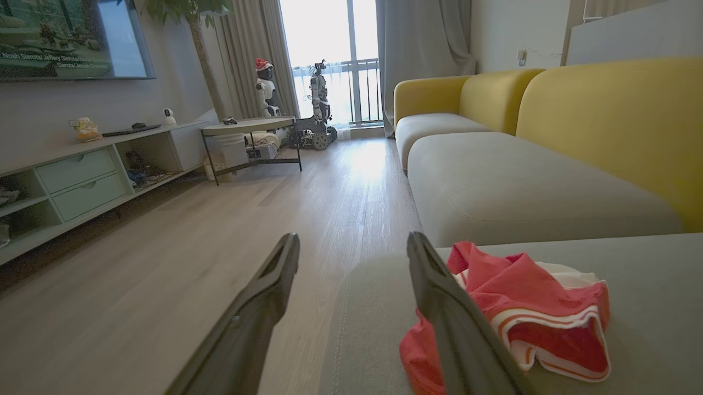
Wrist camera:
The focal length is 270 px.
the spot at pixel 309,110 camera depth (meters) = 3.57
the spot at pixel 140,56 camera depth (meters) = 2.11
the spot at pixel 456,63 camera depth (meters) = 3.07
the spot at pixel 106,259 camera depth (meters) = 1.31
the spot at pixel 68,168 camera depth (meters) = 1.35
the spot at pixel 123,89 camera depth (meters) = 2.00
